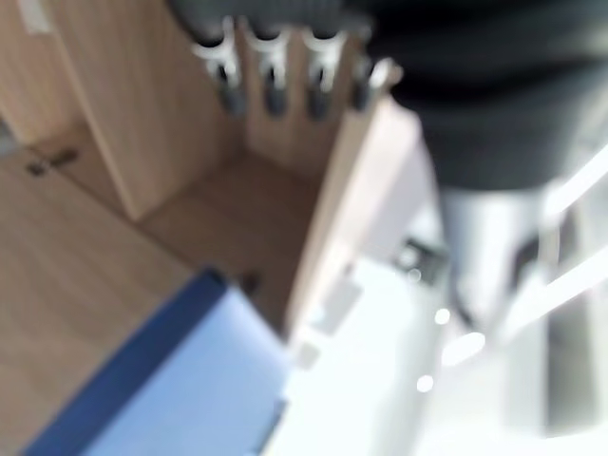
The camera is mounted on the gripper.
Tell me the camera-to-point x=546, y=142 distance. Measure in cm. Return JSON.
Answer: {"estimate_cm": 10.0}
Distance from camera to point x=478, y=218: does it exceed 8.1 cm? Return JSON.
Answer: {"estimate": true}
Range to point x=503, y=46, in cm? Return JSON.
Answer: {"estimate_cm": 7.9}
